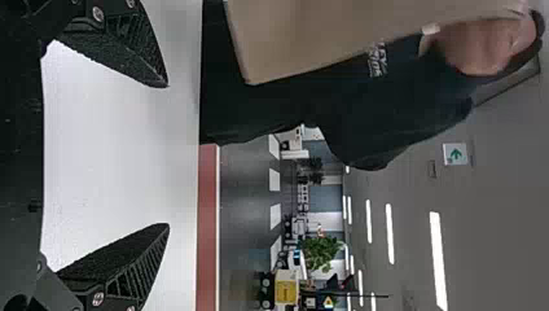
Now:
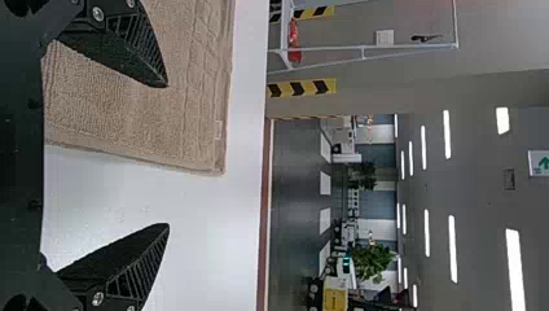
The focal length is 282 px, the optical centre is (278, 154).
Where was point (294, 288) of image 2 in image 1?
[246, 283]
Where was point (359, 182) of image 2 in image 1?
[307, 177]
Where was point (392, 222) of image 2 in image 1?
[339, 213]
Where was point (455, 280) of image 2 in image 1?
[392, 262]
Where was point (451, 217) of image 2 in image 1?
[388, 205]
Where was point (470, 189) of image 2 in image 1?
[403, 180]
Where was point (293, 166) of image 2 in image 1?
[241, 164]
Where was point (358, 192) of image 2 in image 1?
[307, 187]
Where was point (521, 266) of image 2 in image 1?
[441, 243]
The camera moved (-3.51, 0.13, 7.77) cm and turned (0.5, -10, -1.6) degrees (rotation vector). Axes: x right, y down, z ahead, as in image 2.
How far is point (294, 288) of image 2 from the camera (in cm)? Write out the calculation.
Match in image 1: (246, 283)
Lens distortion: small
Without the rotation = (246, 283) rotated by (-0.5, 10, 1.6) degrees = (292, 285)
Shift in y = 285 − 288 = -3 px, too small to triangulate
Estimated depth ≈ 416.6 cm
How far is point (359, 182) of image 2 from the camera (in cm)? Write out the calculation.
Match in image 1: (307, 177)
Lens distortion: small
Without the rotation = (307, 177) rotated by (-0.5, 10, 1.6) degrees = (357, 182)
Shift in x = 357 − 359 = -2 px, too small to triangulate
Estimated depth ≈ 1211.3 cm
